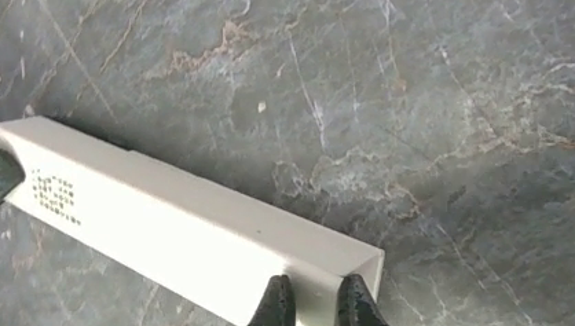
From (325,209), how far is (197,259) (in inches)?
1.51

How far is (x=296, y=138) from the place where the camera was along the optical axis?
168 mm

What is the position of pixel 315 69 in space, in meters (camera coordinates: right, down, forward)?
(0.008, -0.024, 0.159)

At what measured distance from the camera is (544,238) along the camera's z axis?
130 mm

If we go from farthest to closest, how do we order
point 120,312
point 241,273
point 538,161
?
point 120,312 → point 241,273 → point 538,161

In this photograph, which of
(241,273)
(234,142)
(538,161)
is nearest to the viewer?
(538,161)

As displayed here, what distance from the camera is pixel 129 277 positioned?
0.770 ft

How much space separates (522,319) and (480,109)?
5.2 cm

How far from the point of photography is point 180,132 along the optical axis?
0.20 m

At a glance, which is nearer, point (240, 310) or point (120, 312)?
point (240, 310)

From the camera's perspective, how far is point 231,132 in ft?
0.60

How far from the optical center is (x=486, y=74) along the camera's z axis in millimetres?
131

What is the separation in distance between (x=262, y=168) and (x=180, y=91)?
0.124 feet

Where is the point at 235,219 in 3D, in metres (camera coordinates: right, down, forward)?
(-0.014, 0.016, 0.164)

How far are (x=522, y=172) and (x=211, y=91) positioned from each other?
0.313ft

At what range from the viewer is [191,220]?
0.17 m

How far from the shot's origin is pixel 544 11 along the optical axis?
0.396 ft

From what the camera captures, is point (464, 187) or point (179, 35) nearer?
point (464, 187)

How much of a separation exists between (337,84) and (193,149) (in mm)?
60

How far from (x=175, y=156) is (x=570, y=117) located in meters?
0.12

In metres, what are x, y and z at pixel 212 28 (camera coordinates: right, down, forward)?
(-0.021, -0.038, 0.178)

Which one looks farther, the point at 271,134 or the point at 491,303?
the point at 271,134

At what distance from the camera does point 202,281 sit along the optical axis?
0.17 meters
